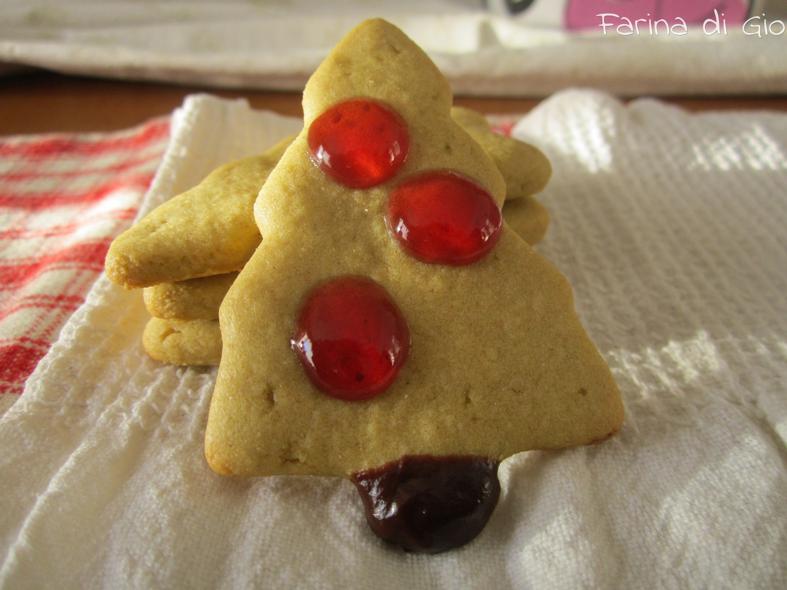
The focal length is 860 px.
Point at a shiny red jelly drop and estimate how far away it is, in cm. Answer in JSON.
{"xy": [351, 337], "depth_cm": 13.4}
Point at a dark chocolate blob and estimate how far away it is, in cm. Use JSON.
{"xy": [429, 500], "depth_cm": 13.2}
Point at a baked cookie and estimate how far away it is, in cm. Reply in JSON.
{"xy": [398, 310], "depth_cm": 14.0}
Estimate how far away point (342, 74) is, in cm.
16.1
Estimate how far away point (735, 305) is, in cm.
18.4
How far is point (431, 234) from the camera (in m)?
0.14
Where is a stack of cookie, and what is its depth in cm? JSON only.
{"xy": [229, 239], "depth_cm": 15.2}
